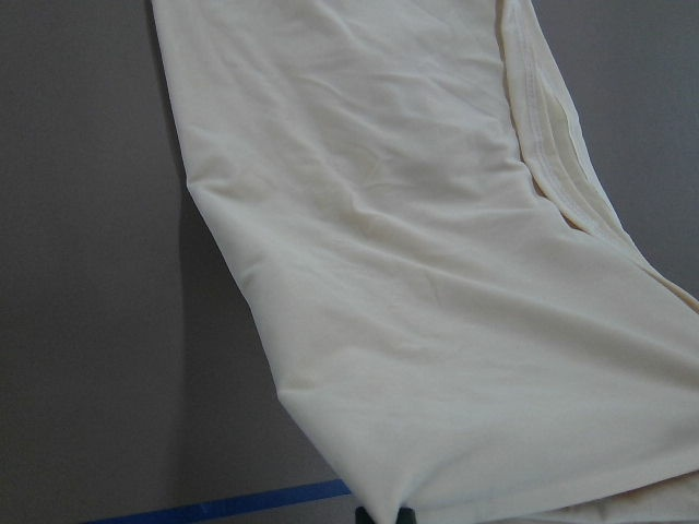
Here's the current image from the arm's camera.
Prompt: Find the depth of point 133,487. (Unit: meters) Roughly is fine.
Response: 0.28m

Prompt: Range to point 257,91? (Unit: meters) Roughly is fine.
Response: 0.32m

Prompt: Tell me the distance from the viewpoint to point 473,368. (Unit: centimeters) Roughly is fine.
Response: 29cm

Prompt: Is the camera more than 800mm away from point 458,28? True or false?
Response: False

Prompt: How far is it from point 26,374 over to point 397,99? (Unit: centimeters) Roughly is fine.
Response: 28cm

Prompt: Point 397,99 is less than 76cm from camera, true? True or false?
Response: True

